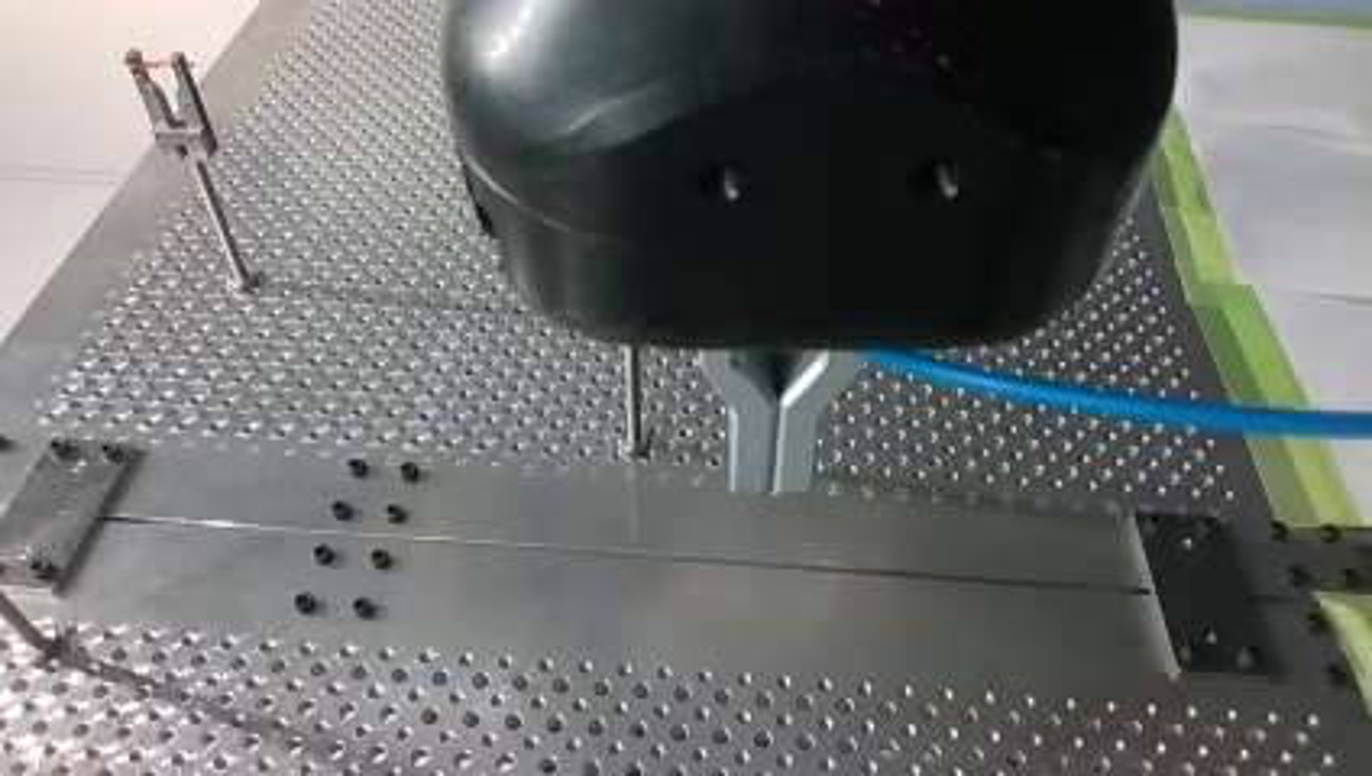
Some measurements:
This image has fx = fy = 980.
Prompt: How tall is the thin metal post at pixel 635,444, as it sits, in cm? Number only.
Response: 5.5

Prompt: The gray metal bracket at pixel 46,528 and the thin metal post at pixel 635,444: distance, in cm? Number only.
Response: 32.4

